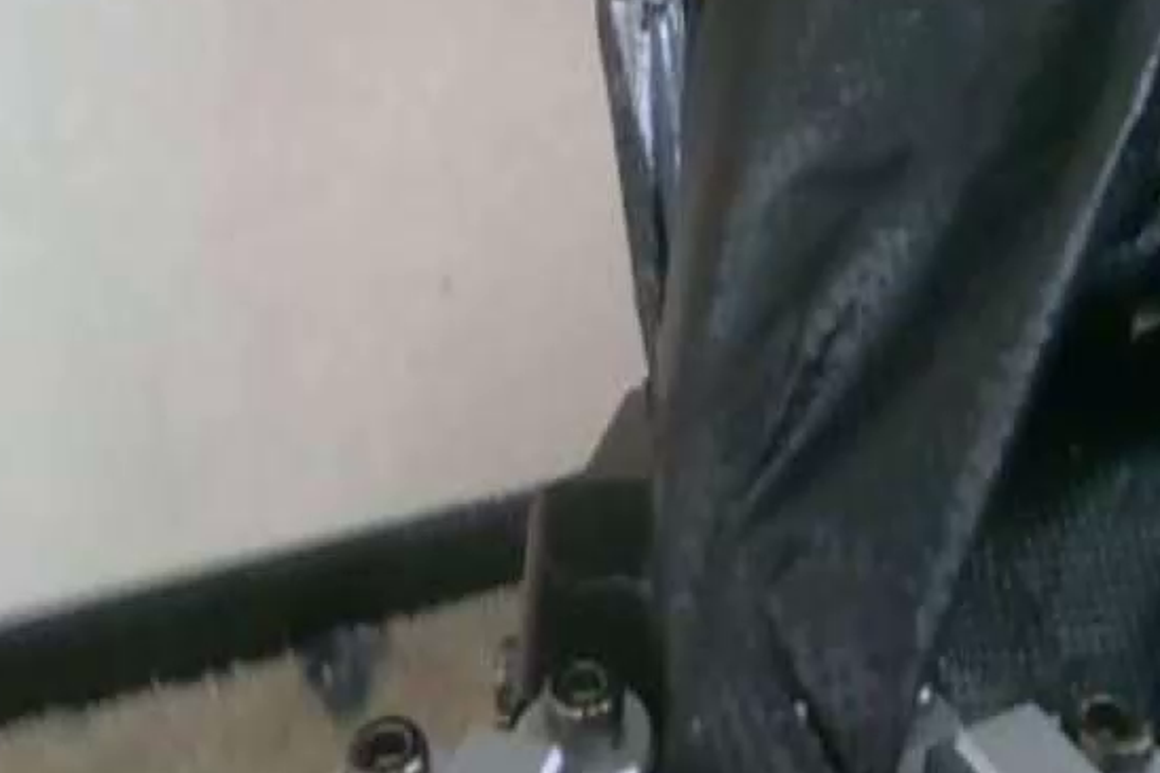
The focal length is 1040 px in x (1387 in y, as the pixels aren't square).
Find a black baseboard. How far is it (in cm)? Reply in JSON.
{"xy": [174, 632], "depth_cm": 53.7}
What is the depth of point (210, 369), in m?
0.472
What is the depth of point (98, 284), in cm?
42.7
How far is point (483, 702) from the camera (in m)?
0.562
